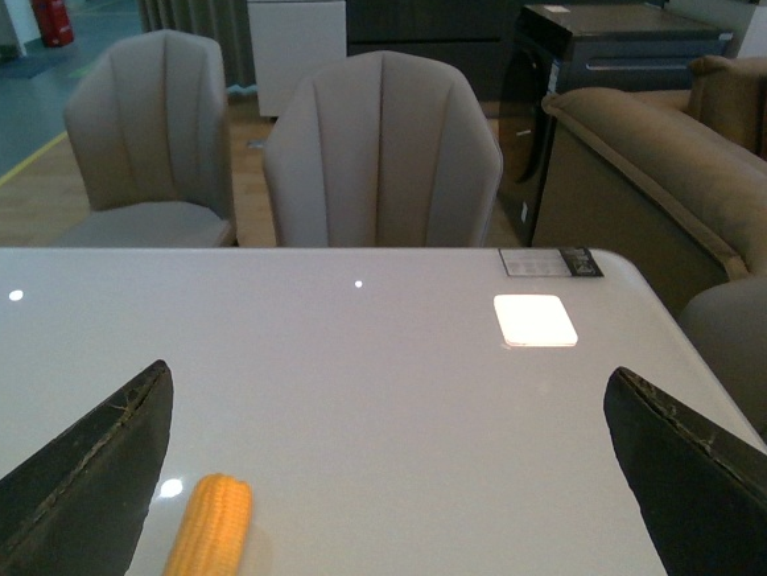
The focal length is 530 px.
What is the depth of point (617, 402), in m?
0.10
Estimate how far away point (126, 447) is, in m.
0.08
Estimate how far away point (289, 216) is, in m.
1.03
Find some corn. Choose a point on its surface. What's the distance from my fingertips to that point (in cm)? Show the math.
Where the fingertips would meet: at (386, 383), depth ≈ 10.0 cm
Corn: at (209, 527), depth ≈ 37.8 cm
Forward = object depth - fingertip depth = 37.8 - 10.0 = 27.8 cm
Right of the fingertips ≈ -10.6 cm
Down from the fingertips ≈ 16.8 cm
Distance = sqrt(forward^2 + right^2 + down^2) = sqrt(27.8^2 + (-10.6)^2 + 16.8^2) = 34.2 cm
